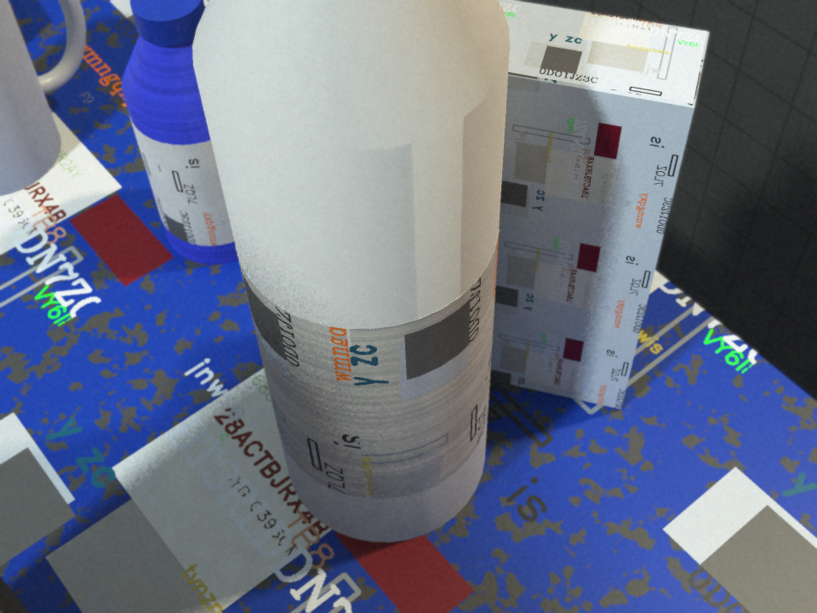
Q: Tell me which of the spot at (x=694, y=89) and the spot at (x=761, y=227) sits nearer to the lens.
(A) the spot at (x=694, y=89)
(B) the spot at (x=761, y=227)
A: A
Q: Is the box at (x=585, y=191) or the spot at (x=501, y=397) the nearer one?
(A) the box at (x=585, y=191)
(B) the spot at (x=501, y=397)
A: A
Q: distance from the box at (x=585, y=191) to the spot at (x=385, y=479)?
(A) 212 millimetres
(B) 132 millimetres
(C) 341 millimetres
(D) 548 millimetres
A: B
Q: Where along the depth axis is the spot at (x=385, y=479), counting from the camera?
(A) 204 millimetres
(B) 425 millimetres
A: B
